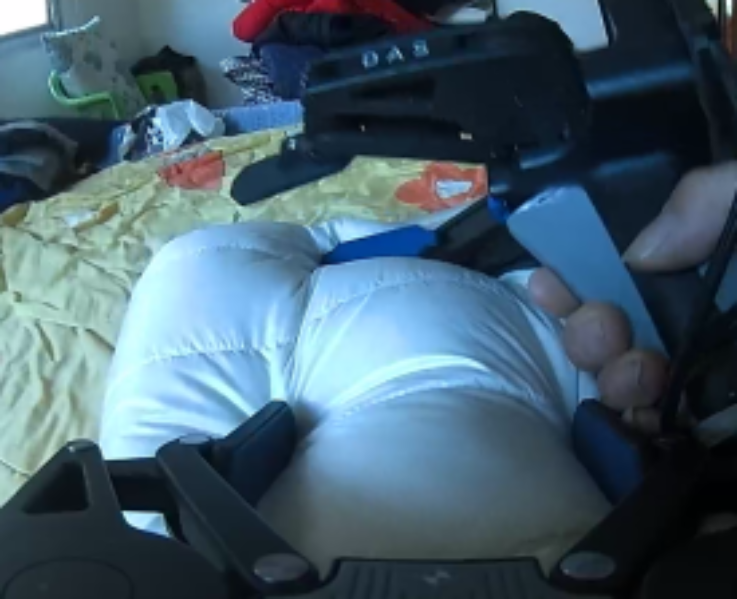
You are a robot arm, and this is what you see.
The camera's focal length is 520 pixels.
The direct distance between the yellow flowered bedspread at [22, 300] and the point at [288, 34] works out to 1350mm.
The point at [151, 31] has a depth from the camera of 2273mm.
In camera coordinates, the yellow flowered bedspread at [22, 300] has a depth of 356mm.
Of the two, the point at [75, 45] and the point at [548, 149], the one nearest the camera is the point at [548, 149].
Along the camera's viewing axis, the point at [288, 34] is 1444mm out.
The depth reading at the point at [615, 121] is 115mm.
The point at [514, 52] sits 104mm from the camera.
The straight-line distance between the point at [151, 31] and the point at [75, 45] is 712mm.
